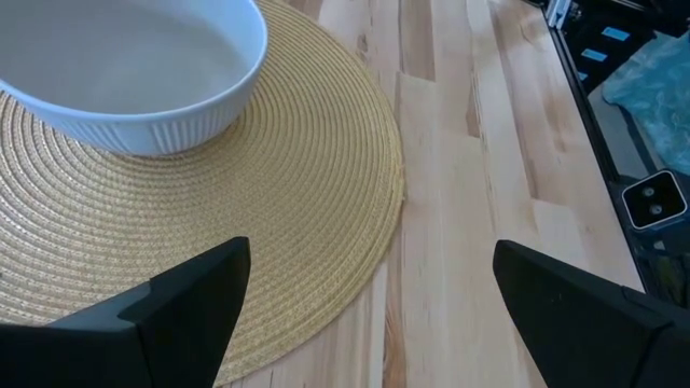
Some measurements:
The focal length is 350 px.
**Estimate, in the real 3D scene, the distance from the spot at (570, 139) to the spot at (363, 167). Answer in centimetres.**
25.1 centimeters

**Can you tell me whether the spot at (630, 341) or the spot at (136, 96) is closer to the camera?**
the spot at (630, 341)

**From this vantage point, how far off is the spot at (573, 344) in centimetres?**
7.6 centimeters

